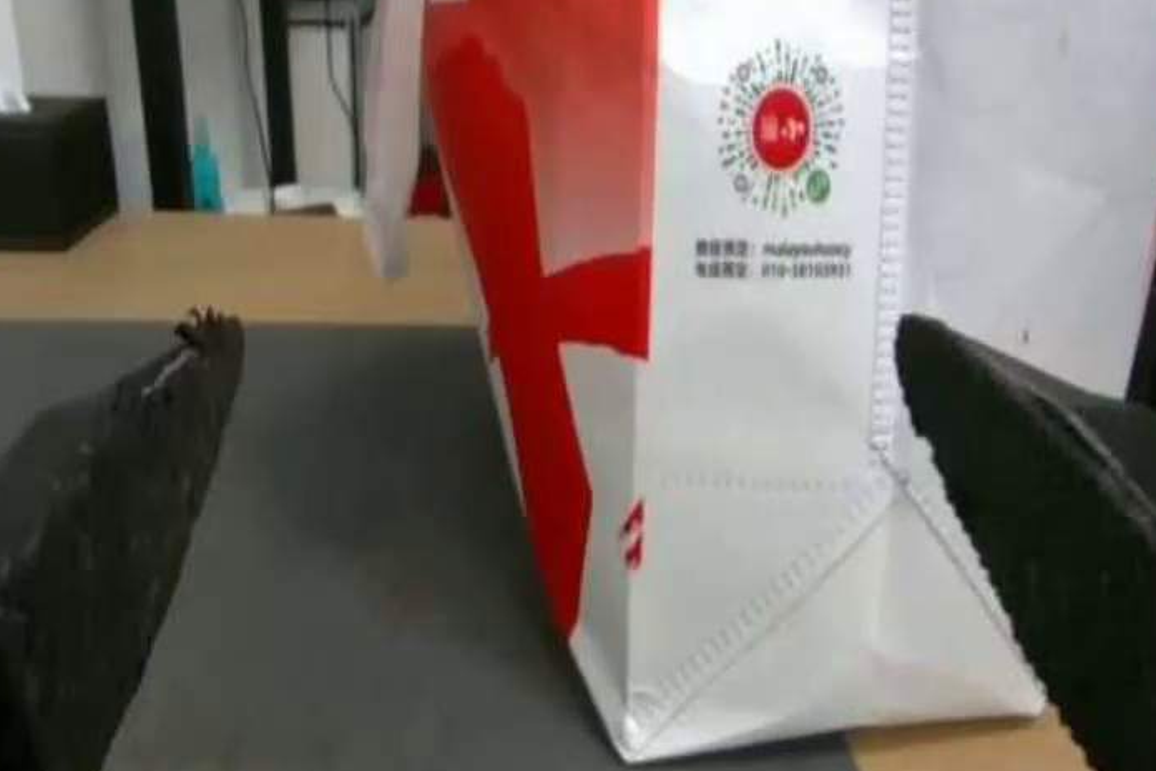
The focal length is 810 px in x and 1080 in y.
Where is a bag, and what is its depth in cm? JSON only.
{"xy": [804, 42], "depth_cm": 27.6}
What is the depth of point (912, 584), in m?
0.33
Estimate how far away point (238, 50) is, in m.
1.42
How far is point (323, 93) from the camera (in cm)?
192.3
